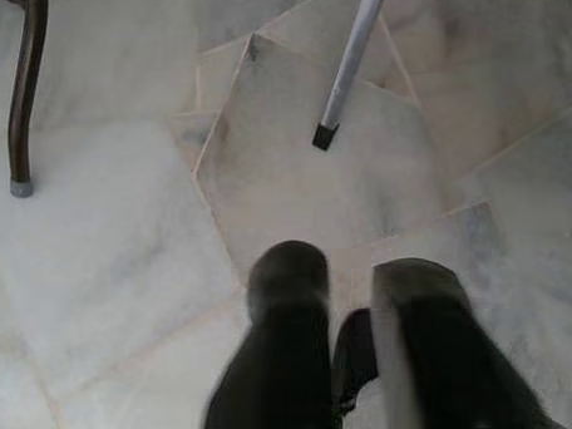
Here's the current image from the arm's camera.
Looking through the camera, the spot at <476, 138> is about 66 cm away.
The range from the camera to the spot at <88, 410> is 64 cm.
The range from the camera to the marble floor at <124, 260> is 67 cm.
